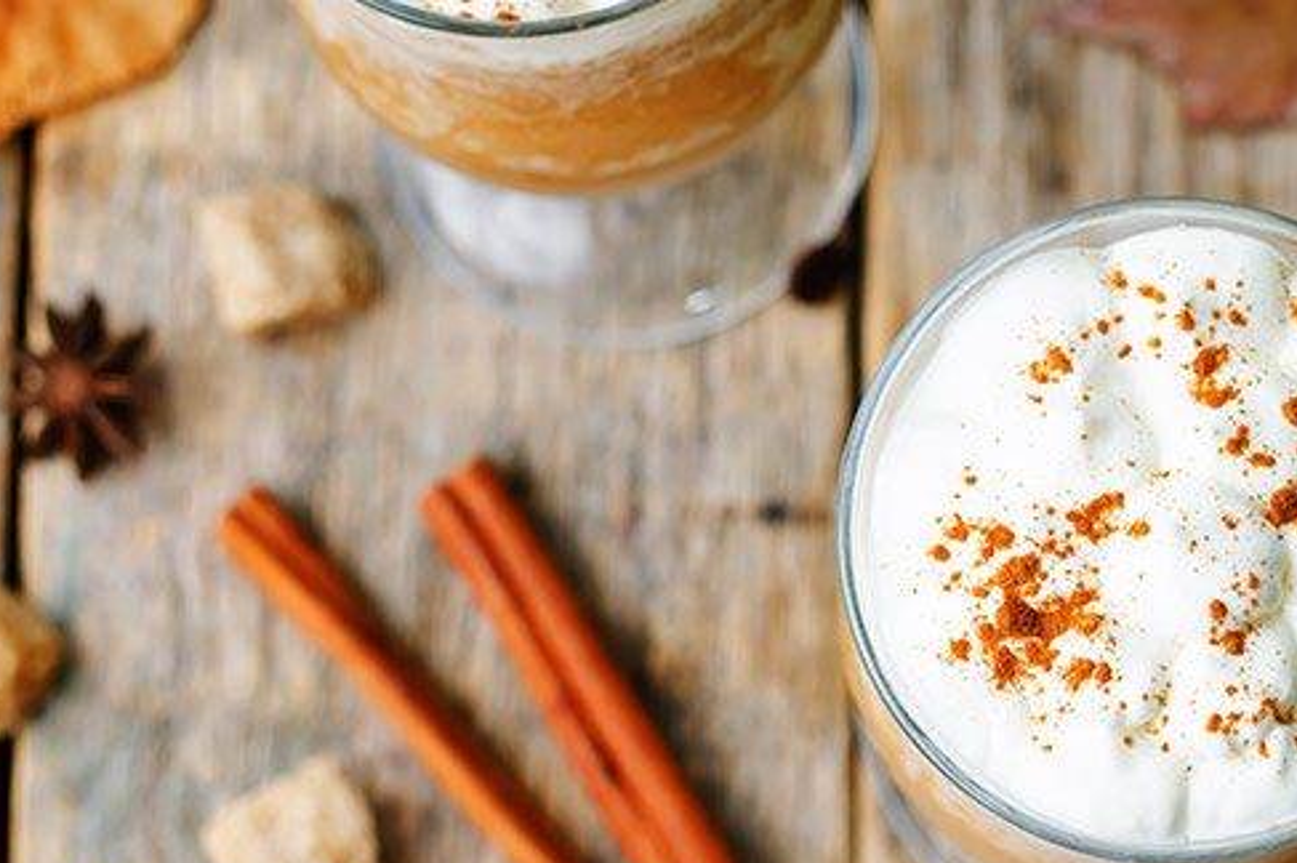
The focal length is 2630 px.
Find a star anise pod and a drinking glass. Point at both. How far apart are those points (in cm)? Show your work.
Star anise pod: at (81, 392), depth ≈ 40.3 cm
Drinking glass: at (1071, 856), depth ≈ 31.3 cm
Difference across the image ≈ 15.2 cm
Depth difference = 40.3 − 31.3 = 9.0 cm
Straight-line distance = √(difference across the image² + depth difference²) = √(15.2² + 9.0²) = 17.7 cm
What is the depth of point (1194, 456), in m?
0.31
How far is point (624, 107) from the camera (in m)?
0.34
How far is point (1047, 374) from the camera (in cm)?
31.1
